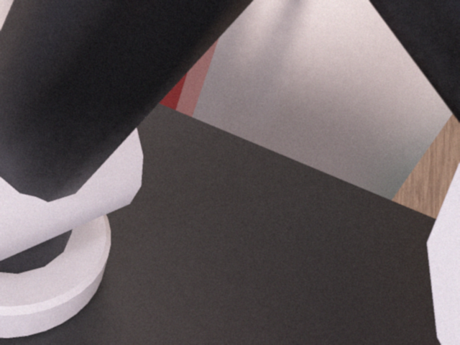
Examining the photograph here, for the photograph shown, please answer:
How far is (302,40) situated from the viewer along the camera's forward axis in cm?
221.8

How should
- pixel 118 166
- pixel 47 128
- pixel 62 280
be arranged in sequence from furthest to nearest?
pixel 62 280
pixel 118 166
pixel 47 128

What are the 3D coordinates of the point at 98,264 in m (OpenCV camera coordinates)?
(-0.091, 0.063, 0.439)

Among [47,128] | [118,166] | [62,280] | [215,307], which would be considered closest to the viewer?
[47,128]

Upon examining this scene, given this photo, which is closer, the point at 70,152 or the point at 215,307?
the point at 70,152

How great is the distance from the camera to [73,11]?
22.9 cm

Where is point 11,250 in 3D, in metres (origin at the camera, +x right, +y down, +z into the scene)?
(-0.126, 0.045, 0.367)

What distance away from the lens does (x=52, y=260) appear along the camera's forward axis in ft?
1.408

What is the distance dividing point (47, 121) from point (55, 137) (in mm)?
11

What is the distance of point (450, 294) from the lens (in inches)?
5.44

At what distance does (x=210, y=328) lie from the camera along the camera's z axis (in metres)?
0.472

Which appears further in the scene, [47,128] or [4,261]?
[4,261]

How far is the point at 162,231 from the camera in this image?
0.522 metres

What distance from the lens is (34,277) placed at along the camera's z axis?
41.7cm

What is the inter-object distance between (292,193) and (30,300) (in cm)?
27.9

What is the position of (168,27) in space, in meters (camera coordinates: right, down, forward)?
(-0.022, -0.051, 0.224)

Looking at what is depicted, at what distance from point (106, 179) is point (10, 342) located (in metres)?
0.132

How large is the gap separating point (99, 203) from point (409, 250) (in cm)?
32.6

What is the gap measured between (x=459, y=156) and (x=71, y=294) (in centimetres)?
104.5

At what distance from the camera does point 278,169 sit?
62.1 cm

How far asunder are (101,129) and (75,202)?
4.02 inches

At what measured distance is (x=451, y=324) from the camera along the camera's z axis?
0.461 feet
